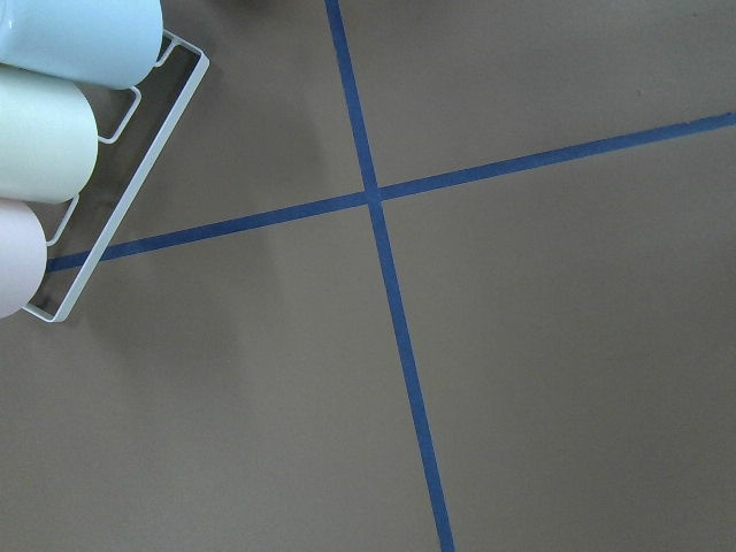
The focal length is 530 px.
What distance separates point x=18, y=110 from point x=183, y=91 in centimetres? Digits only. 13.8
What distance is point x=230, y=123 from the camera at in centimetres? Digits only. 40.0
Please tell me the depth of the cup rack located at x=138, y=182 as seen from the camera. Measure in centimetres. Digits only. 39.7
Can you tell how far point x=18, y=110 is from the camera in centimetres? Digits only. 27.6
